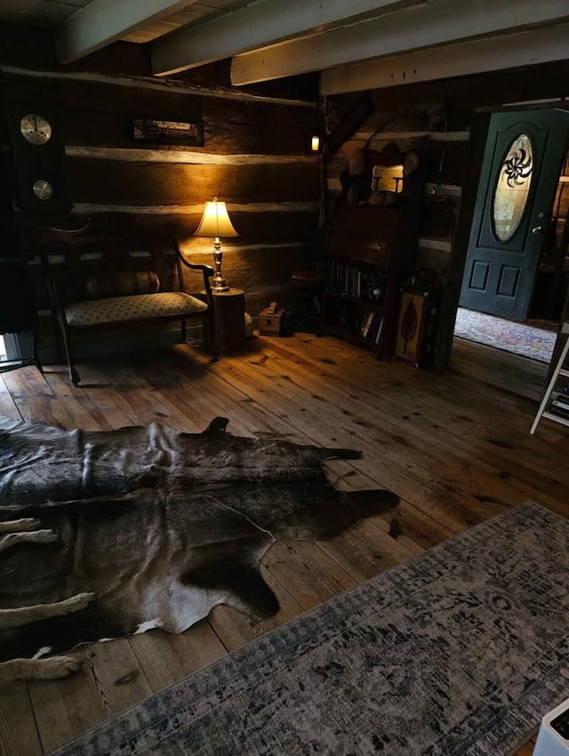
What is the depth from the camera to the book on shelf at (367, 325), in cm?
458.2
